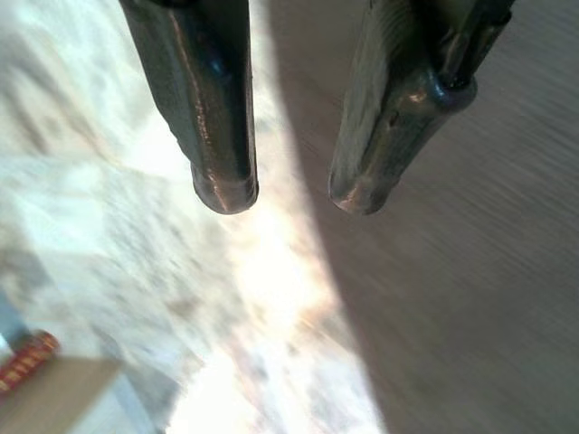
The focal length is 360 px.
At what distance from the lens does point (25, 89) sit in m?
0.882

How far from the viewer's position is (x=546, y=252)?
17.1 centimetres

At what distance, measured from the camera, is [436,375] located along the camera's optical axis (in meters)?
0.228

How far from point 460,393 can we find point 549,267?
104 mm

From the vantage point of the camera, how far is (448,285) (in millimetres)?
193

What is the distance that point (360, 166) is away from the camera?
77mm

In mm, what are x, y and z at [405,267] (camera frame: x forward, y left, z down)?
(198, -63, 28)

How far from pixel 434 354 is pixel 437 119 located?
0.655ft

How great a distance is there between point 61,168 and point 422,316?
0.994 meters

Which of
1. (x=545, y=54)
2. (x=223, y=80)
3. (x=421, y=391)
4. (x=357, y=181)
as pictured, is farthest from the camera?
(x=421, y=391)

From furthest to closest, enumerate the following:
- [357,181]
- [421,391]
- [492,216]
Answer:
[421,391], [492,216], [357,181]

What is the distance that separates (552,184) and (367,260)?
0.097 meters

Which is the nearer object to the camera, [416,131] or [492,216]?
[416,131]

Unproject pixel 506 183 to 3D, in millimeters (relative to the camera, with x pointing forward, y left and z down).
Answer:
(160, -97, -15)

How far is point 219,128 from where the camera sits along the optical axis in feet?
0.204

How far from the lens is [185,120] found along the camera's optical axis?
0.061 metres

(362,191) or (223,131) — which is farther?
(362,191)

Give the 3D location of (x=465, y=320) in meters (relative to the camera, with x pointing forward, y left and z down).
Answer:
(0.200, -0.098, 0.058)

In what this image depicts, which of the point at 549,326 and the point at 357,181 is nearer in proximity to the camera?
the point at 357,181

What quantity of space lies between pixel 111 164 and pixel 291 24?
0.852 meters

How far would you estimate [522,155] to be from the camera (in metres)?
0.154

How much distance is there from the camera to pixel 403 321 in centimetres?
21.9

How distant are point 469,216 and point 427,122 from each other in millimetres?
129
